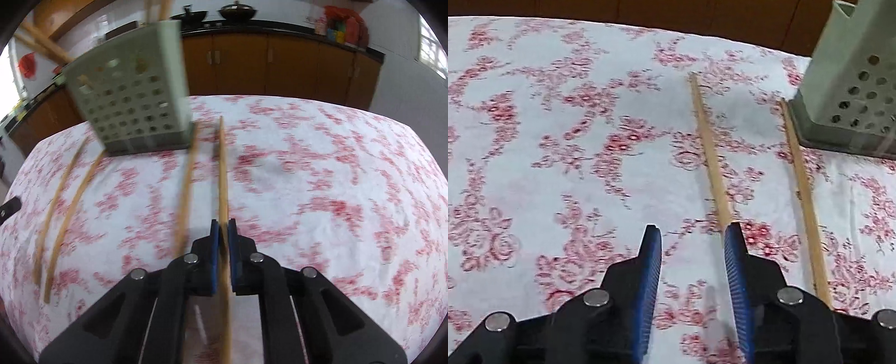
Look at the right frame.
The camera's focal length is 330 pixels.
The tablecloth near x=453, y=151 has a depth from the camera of 190 mm.
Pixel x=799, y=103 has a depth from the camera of 257 mm.
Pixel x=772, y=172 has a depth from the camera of 226 mm.
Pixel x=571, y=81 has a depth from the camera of 249 mm.
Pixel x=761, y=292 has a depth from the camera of 86 mm.
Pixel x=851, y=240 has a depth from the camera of 198 mm.
